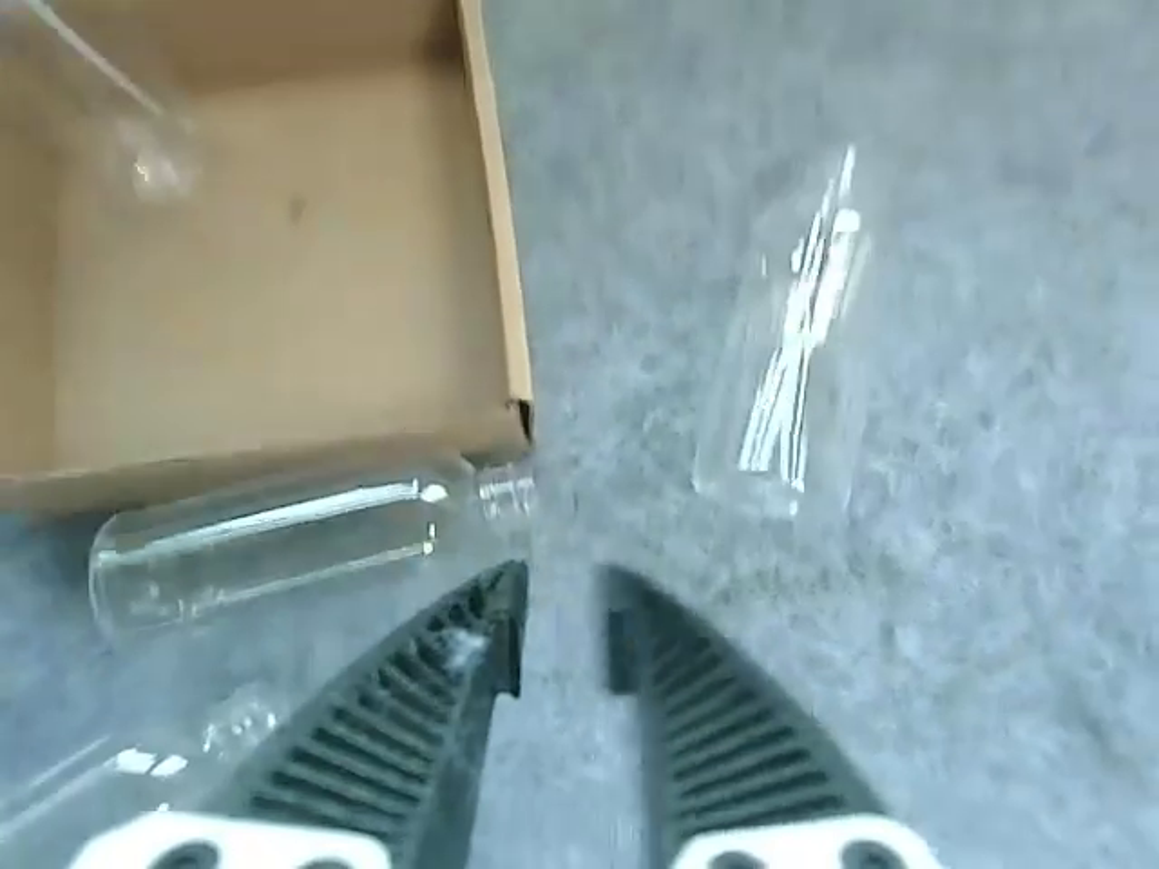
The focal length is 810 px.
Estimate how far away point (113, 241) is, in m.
0.26
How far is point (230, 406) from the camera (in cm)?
24.5
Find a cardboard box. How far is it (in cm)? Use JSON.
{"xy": [319, 308], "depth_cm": 25.4}
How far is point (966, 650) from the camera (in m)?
0.23
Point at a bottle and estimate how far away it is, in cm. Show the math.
Pixel: (174, 562)
Endpoints: (90, 582), (531, 485)
Apparent span = √((531 - 90)² + (582 - 485)²) = 452 px
Real span ≈ 10.9 cm
Depth = focal length × real span / apparent span = 810 × 10.9 / 452 = 19.5 cm
